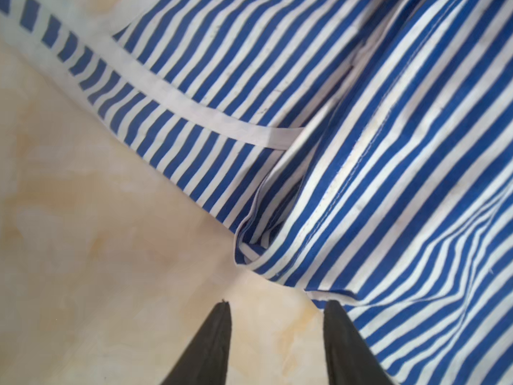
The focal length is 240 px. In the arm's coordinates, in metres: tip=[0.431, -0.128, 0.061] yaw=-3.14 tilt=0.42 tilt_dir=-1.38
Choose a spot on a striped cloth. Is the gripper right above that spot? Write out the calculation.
Striped cloth: at (382, 120)
Going straight down, the gripper lands at: (277, 286)
Offset right in the image ~ 0.049 m
Offset up in the image ~ 0.076 m
Image right, in the arm's axes = (cos(yaw), sin(yaw)) = (cos(-3.14), sin(-3.14)) = (-1.000, -0.002)
Image up, in the arm's axes = (-sin(yaw), cos(yaw)) = (0.002, -1.000)
Move = offset right * image right + offset up * image up = 0.049 * (-1.000, -0.002) + 0.076 * (0.002, -1.000) = (-0.049, -0.076) m
New position = tip + move = (0.431, -0.128) + (-0.049, -0.076) = (0.382, -0.204) m
Length of the move = sqrt((-0.049)**2 + (-0.076)**2) = 0.090 m
Lined up (within 0.02 m)? 0.090 >= 0.02, so no
